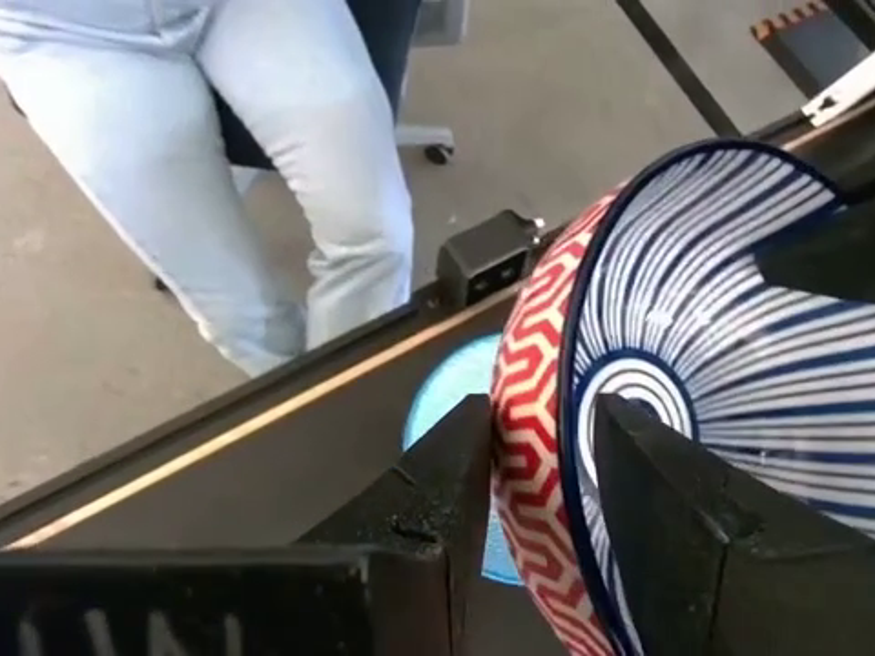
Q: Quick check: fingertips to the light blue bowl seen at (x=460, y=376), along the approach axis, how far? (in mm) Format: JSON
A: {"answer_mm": 168}
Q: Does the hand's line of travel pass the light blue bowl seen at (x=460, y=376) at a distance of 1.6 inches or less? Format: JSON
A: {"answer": false}
